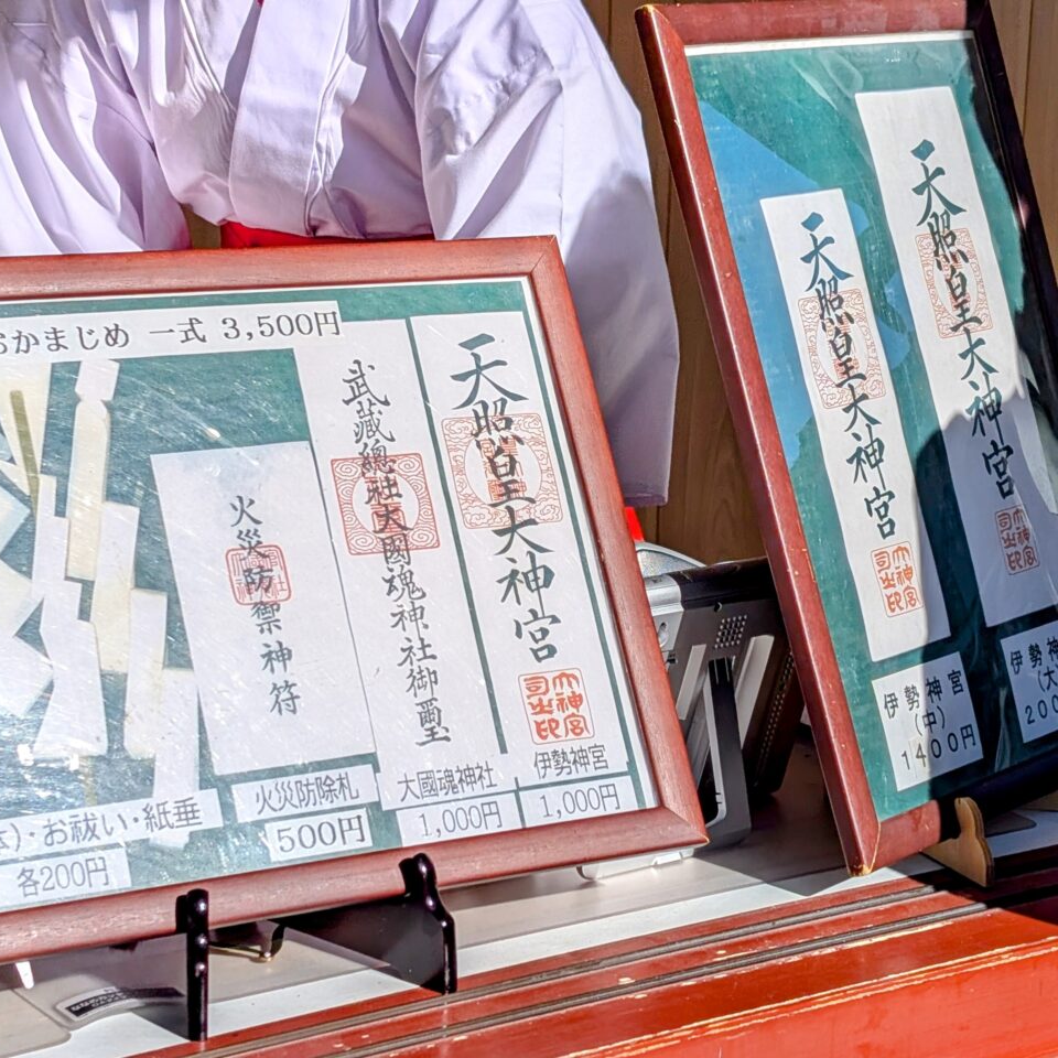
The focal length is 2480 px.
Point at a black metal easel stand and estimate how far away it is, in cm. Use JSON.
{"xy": [346, 928], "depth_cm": 130.6}
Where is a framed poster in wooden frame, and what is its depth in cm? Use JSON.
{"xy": [201, 591], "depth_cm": 127.1}
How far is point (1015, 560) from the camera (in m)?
1.478
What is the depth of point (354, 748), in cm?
126.7
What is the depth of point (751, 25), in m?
1.443
